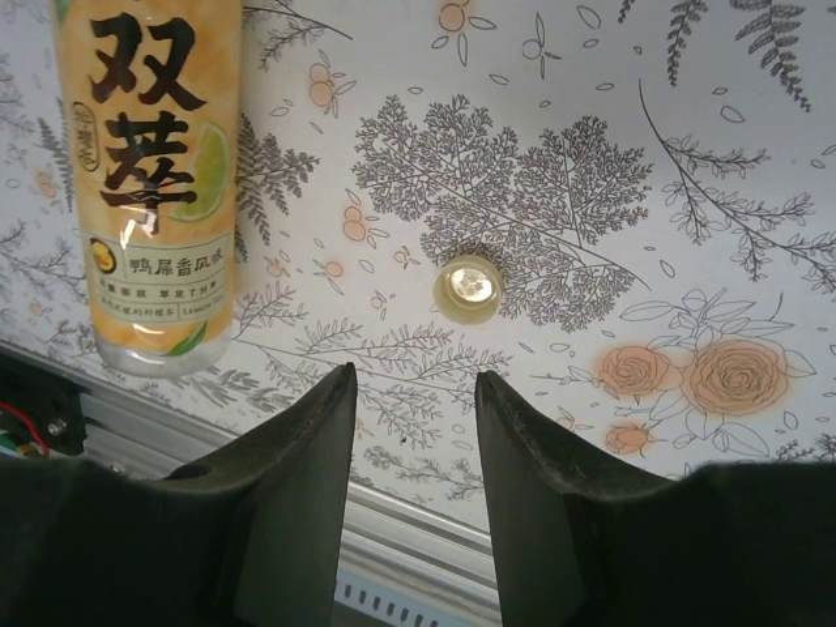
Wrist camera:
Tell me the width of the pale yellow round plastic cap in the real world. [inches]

1.2 in.

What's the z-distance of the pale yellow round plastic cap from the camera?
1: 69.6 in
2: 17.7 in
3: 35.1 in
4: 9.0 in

4

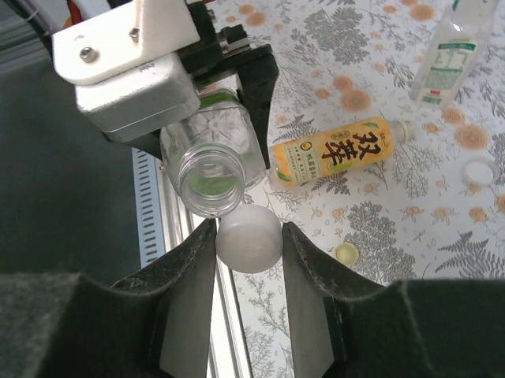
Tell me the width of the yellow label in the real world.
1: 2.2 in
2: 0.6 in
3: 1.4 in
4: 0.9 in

1

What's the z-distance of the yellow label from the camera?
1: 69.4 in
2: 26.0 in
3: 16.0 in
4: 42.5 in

3

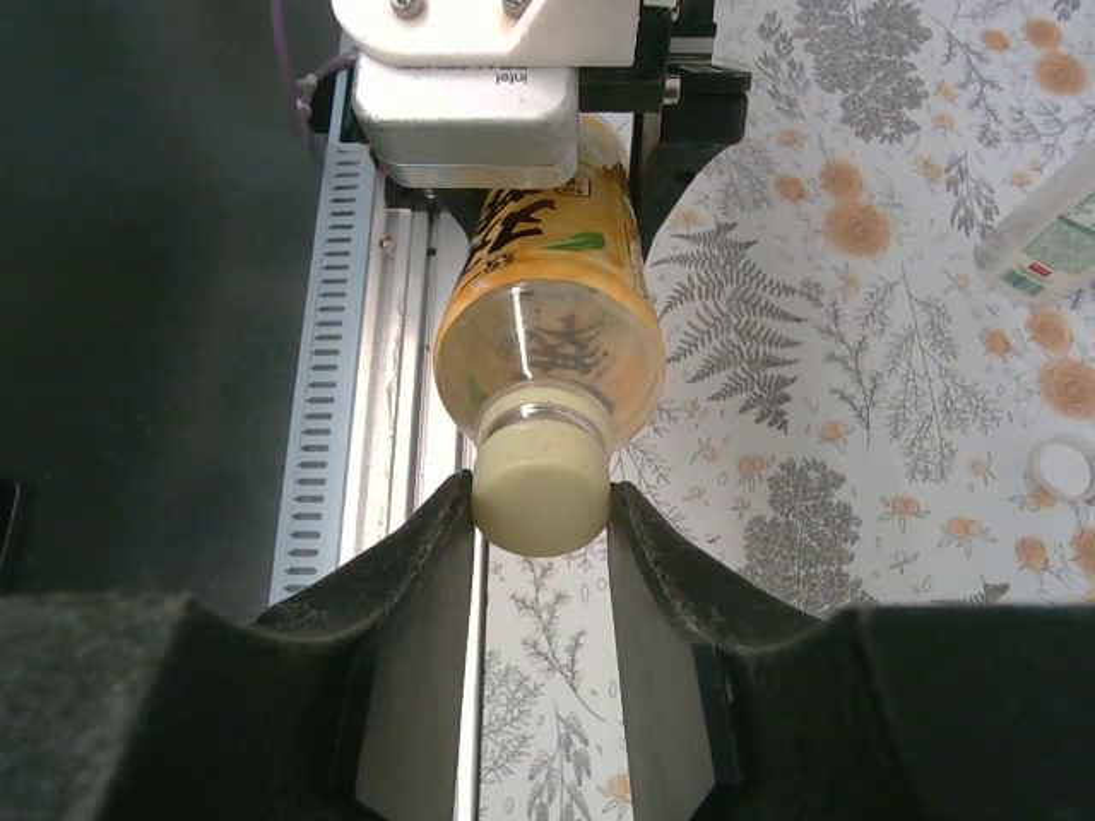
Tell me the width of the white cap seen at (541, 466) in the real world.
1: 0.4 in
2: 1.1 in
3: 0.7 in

2

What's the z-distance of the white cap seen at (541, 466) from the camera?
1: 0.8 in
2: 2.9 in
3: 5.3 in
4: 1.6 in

3

